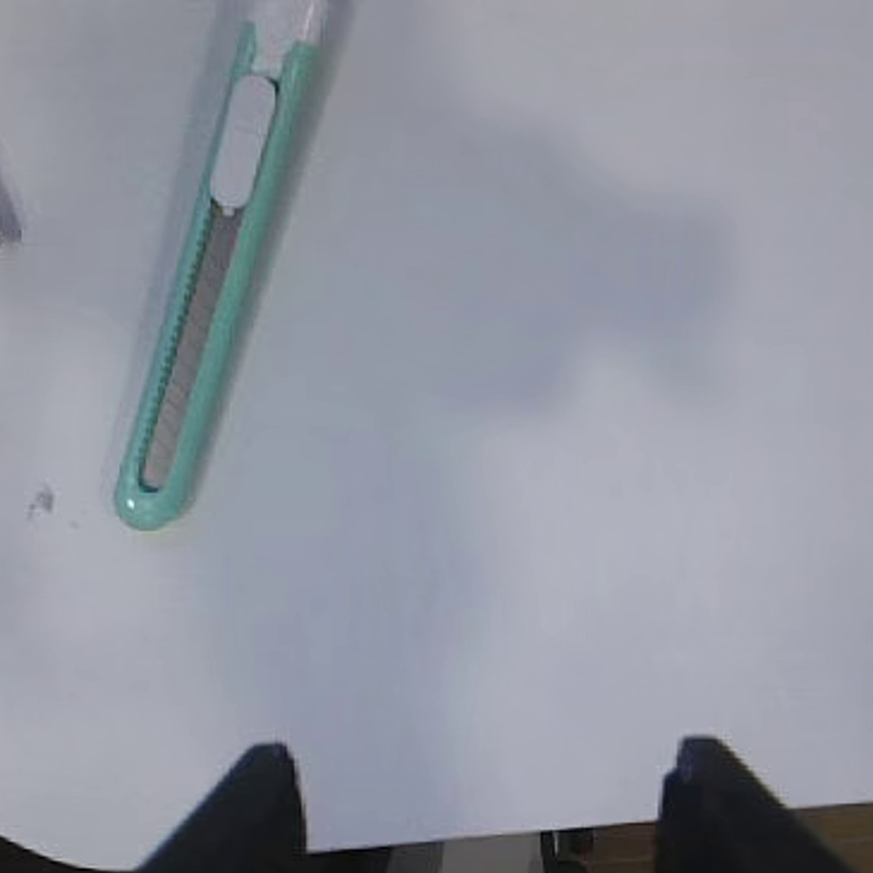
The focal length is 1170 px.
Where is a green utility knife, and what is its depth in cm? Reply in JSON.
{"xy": [273, 60], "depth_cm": 25.5}
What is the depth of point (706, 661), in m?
0.284
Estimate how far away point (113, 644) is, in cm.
29.3
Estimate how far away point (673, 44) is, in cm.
25.9
